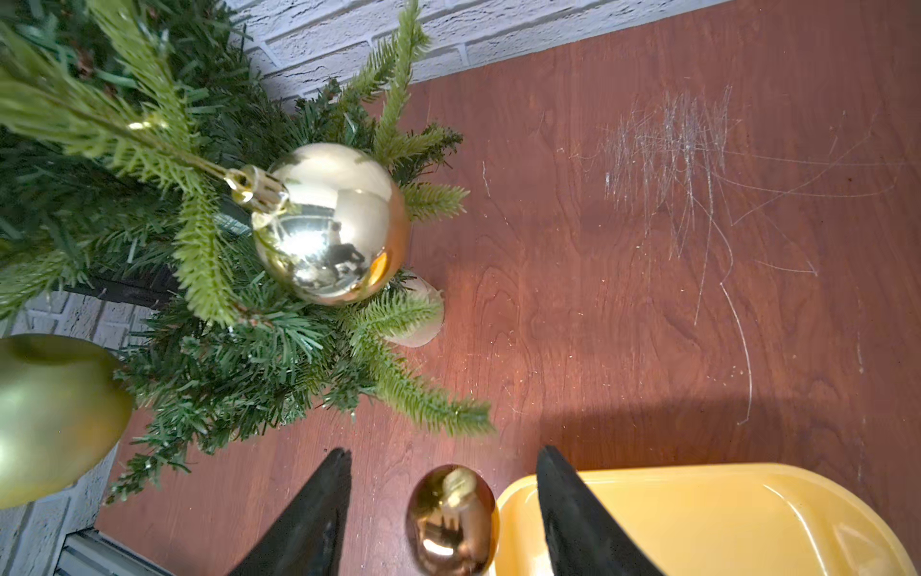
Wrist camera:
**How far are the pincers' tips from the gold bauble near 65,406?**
0.141 meters from the fingertips.

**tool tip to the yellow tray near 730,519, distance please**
About 0.302 meters.

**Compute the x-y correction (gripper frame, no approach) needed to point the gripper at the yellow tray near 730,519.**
You'd move 0.224 meters right and 0.181 meters down.

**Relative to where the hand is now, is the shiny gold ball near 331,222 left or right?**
Left, no doubt.

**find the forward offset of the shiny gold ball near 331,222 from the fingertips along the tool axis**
0.040 meters in the pointing direction.

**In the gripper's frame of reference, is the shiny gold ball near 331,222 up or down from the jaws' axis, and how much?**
0.057 meters up in the tool frame.

